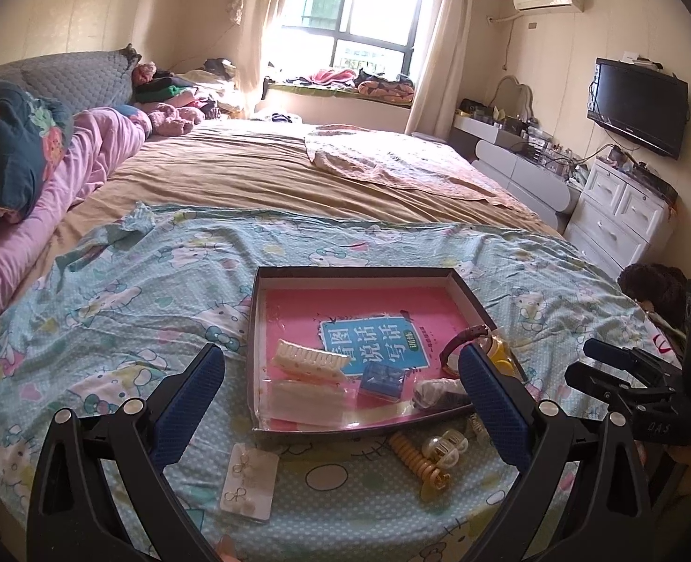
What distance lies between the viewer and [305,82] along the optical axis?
2391mm

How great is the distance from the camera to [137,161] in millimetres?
794

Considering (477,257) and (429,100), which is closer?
(477,257)

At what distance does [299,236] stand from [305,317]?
21.4 cm

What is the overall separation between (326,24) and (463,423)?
12.383 ft

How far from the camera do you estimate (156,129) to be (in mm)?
1091

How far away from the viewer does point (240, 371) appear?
0.929ft

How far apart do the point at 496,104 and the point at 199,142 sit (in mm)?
2805

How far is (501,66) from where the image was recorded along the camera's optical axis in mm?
2047

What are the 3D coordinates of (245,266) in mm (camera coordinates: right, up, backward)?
(-156, 23, -431)

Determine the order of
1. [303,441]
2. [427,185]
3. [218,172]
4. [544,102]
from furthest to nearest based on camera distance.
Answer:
[544,102], [427,185], [218,172], [303,441]

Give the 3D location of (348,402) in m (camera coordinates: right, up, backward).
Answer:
(0.004, -0.125, -0.278)

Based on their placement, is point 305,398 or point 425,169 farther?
point 425,169

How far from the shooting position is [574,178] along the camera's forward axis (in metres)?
1.308

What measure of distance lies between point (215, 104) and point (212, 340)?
212.0cm

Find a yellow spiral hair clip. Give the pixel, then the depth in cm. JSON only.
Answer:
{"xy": [415, 461], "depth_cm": 22.1}

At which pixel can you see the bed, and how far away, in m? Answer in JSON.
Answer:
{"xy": [256, 176], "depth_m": 0.737}

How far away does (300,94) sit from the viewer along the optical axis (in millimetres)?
2367

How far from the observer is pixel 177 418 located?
0.070 meters
